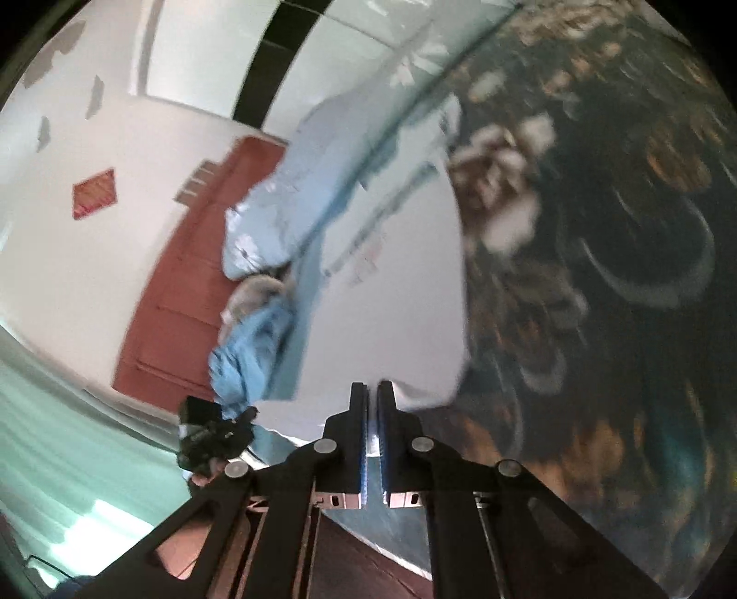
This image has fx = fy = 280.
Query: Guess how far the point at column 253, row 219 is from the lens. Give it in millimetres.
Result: 1051
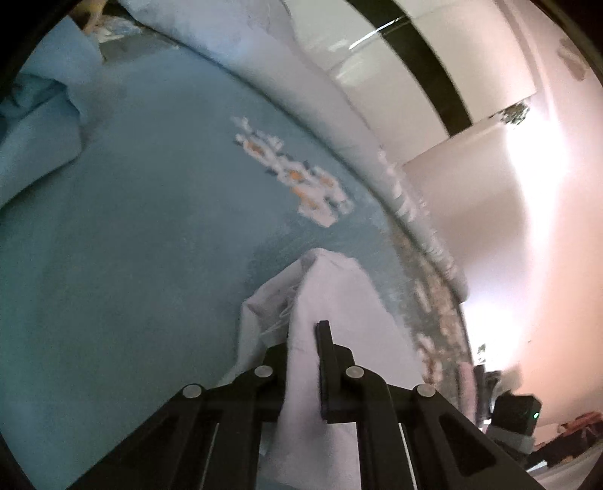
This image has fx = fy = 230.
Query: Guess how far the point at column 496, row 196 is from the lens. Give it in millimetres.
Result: 1895
